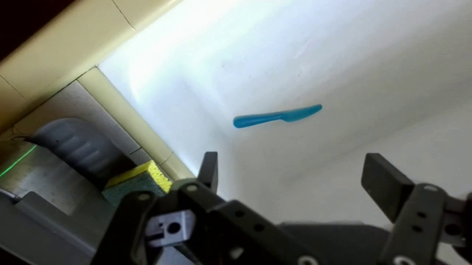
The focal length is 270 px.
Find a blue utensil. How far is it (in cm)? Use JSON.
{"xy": [294, 115], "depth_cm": 52.2}
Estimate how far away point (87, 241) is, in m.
0.259
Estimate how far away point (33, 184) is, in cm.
24.6
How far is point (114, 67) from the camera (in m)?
0.310
